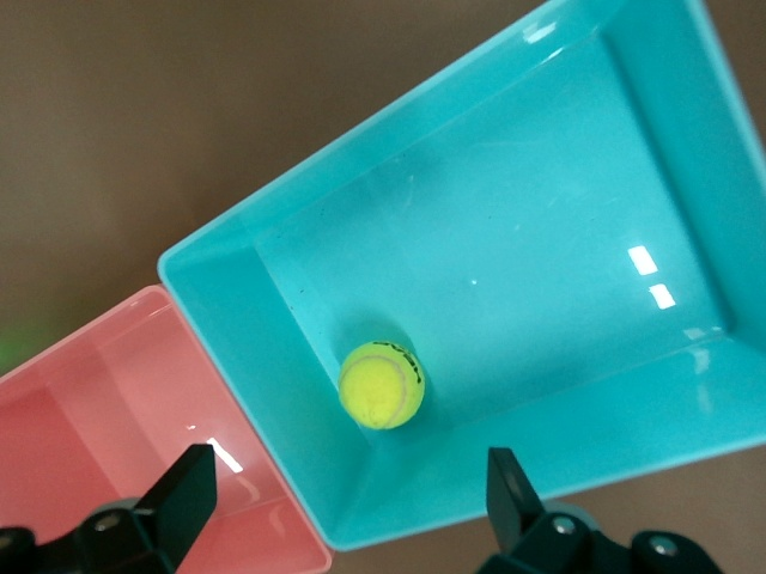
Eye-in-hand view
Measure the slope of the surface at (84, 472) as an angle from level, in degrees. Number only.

86

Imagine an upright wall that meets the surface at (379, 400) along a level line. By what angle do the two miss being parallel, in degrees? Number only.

72

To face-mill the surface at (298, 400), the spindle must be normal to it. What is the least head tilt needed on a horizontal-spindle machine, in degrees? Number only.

3

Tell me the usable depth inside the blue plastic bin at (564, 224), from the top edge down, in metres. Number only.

0.092

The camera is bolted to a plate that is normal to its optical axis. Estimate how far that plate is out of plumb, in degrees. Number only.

67

